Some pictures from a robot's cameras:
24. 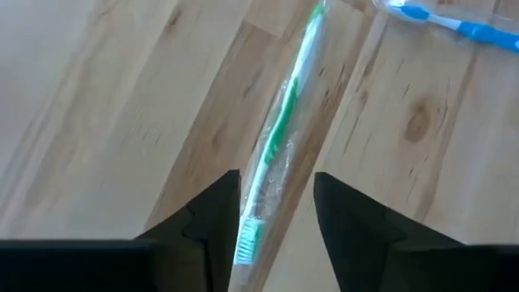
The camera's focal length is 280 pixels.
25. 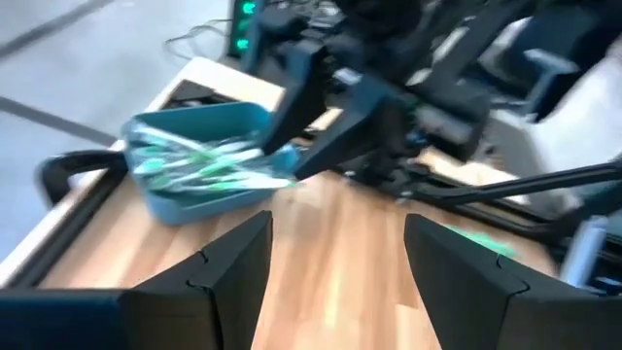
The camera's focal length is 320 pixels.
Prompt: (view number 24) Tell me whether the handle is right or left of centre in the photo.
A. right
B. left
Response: A.

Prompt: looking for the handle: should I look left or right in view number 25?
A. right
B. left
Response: B.

